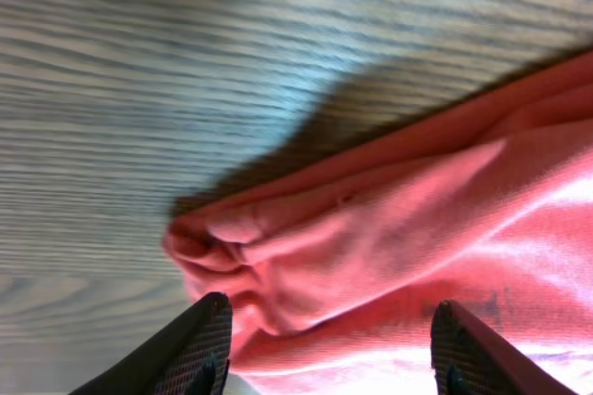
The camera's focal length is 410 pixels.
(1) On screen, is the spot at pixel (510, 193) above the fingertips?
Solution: Yes.
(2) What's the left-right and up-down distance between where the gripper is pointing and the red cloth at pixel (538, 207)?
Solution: Right by 0.067 m and up by 0.003 m.
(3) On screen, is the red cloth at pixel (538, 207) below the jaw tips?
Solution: No.
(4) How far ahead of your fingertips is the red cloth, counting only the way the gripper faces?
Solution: 0.043 m.
